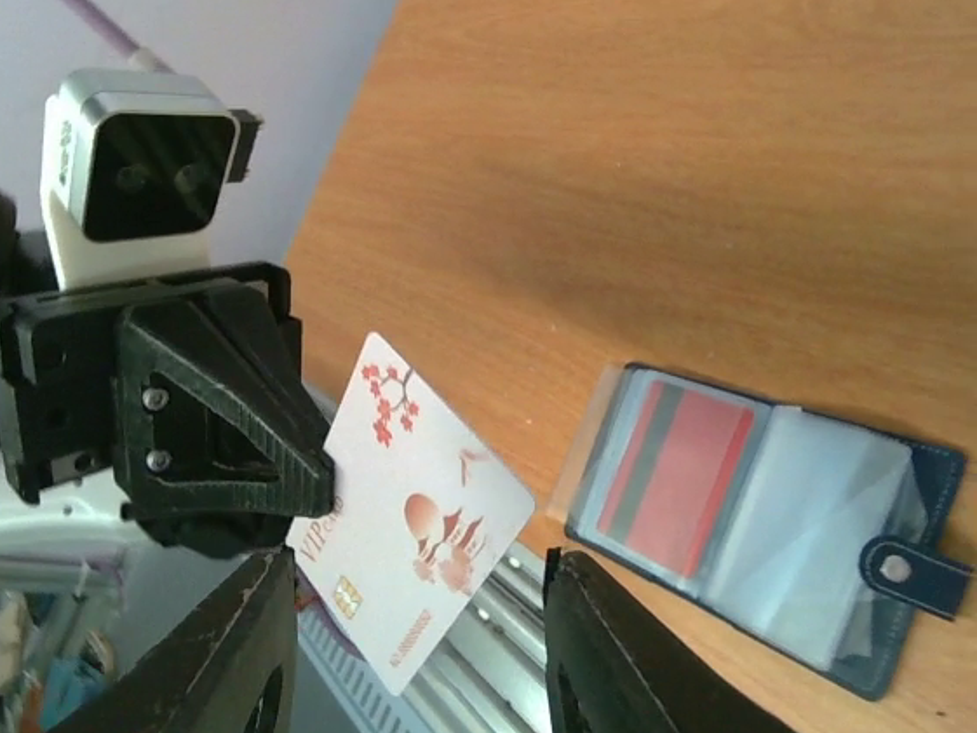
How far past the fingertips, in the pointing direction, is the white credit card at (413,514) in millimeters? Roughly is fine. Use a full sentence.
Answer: For the fingertips to be even with the white credit card at (413,514), the arm must advance 53 millimetres.
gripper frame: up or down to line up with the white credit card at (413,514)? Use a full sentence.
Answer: In the tool frame, the vertical direction toward the white credit card at (413,514) is down.
